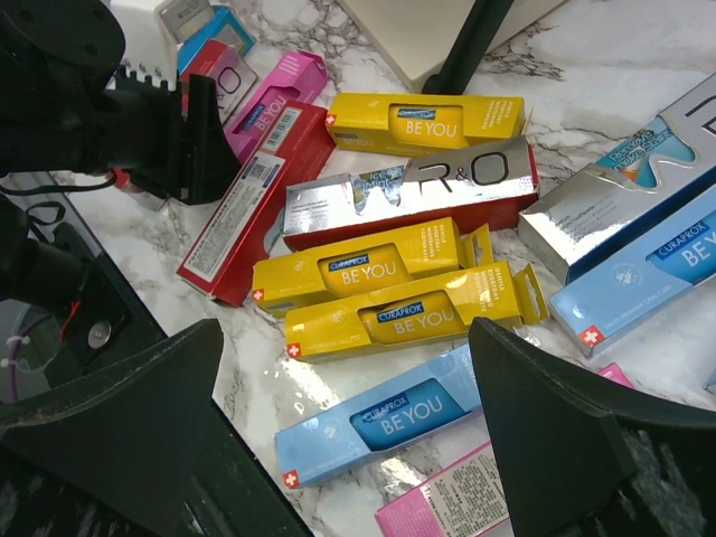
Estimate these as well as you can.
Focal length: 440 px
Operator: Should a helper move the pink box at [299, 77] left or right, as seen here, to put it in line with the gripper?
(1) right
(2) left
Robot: 1
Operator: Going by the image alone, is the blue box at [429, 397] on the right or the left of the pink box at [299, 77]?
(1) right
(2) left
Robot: 1
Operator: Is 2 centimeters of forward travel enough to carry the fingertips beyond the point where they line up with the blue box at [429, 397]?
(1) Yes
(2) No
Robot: 2
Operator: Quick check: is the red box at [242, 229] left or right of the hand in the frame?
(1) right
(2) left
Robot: 2
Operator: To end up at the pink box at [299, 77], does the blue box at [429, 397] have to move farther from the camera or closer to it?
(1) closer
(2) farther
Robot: 2
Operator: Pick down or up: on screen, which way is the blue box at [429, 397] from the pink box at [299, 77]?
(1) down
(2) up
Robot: 1
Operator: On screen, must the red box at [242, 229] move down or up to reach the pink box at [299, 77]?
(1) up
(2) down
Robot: 1
